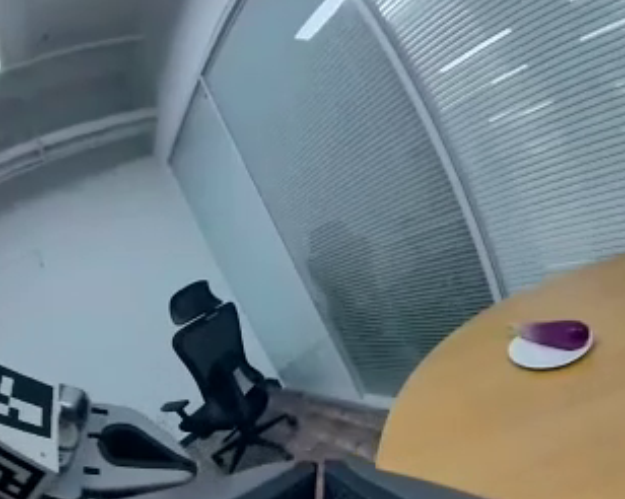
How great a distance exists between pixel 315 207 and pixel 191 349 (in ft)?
3.267

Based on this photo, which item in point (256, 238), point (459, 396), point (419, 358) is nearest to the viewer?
point (459, 396)

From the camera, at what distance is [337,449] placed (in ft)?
4.994

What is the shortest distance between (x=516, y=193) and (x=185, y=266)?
2659mm

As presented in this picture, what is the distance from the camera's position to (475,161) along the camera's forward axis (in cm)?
93.7

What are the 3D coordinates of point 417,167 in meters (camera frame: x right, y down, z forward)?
(0.378, -0.310, 1.109)

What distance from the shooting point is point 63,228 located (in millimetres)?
2367

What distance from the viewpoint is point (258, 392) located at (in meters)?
1.745

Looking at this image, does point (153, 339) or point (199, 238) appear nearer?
point (153, 339)

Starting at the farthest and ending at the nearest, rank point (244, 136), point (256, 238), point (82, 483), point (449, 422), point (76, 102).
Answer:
point (76, 102)
point (256, 238)
point (244, 136)
point (449, 422)
point (82, 483)

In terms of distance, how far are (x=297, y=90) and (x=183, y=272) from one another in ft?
6.517

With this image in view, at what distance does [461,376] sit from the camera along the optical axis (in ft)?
1.697

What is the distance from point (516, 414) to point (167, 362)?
275.0 cm

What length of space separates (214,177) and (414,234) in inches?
65.29

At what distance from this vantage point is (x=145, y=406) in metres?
2.258

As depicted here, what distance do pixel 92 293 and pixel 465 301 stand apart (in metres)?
2.792

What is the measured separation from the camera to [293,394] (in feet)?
8.231

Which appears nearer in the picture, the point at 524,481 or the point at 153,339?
the point at 524,481

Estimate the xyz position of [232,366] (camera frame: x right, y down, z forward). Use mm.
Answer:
(-494, 693, 1737)

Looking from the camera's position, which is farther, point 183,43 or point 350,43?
point 183,43

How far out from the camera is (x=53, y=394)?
180 millimetres

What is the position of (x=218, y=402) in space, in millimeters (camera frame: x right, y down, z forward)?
(-548, 850, 1560)

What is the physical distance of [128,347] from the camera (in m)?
2.352
